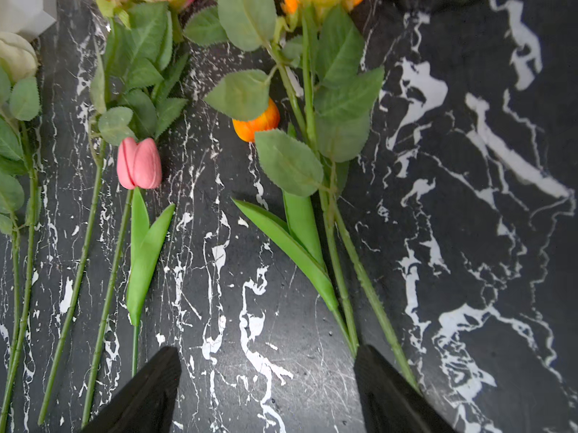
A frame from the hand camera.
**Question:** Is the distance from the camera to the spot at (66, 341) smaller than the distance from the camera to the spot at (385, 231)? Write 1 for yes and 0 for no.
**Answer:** 0

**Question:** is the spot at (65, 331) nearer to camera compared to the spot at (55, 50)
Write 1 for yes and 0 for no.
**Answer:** 1

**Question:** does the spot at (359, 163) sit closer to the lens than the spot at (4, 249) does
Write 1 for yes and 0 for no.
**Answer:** 1

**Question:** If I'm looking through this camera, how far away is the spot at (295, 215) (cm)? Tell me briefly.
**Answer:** I'd say 17.5 cm.

